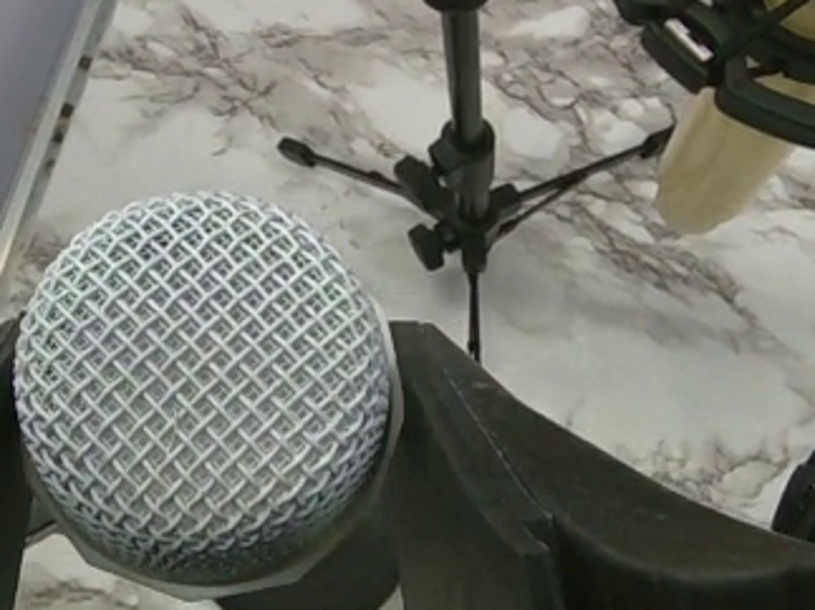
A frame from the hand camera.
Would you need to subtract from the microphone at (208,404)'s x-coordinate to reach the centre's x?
no

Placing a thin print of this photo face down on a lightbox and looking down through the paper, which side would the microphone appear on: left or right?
right

